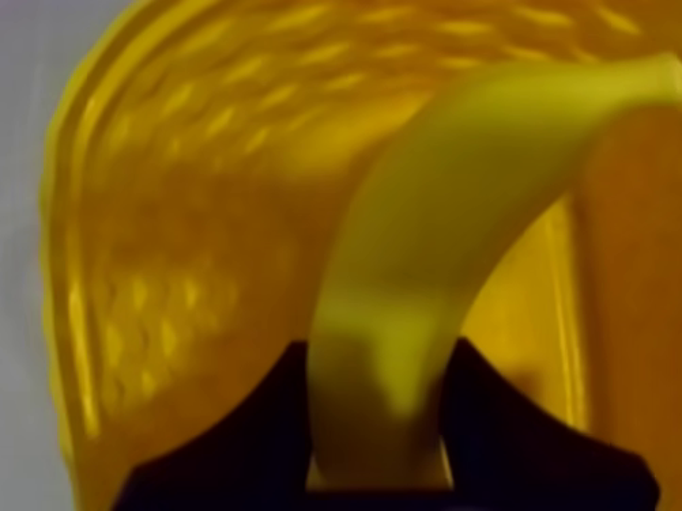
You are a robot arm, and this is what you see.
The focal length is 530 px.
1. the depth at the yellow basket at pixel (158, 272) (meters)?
about 0.190 meters
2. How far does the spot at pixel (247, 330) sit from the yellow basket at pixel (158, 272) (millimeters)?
about 43 millimeters
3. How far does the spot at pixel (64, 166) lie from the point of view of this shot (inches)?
about 6.1 inches
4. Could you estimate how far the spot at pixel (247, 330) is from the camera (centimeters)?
about 20.7 centimeters
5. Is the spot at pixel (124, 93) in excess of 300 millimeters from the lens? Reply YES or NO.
NO
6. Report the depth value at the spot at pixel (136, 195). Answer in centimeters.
about 18.0 centimeters
